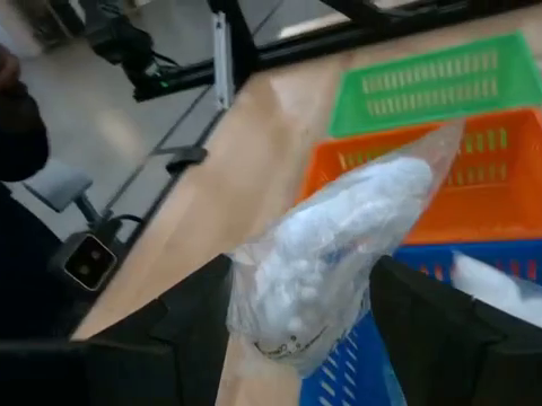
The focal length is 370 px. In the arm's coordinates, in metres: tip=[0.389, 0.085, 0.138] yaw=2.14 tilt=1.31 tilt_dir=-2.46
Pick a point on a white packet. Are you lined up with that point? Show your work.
White packet: at (331, 254)
Going straight down, the gripper lands at: (300, 268)
Offset right in the picture ≈ 0.011 m
Offset up in the picture ≈ -0.005 m (measured in the arm's xy plane; from this camera angle, the point appears above the landing spot)
Picture right, in the arm's axes = (cos(yaw), sin(yaw)) = (cos(2.14), sin(2.14)) = (-0.539, 0.842)
Picture up, in the arm's axes = (-sin(yaw), cos(yaw)) = (-0.842, -0.539)
Move = offset right × picture right + offset up × picture up = 0.011 × (-0.539, 0.842) + (-0.005) × (-0.842, -0.539) = (-0.002, 0.012) m
Target = tip + move = (0.389, 0.085) + (-0.002, 0.012) = (0.387, 0.097) m
Distance to move = √((-0.002)² + 0.012²) = 0.012 m
Lined up (within 0.02 m)? 0.012 < 0.02, so yes
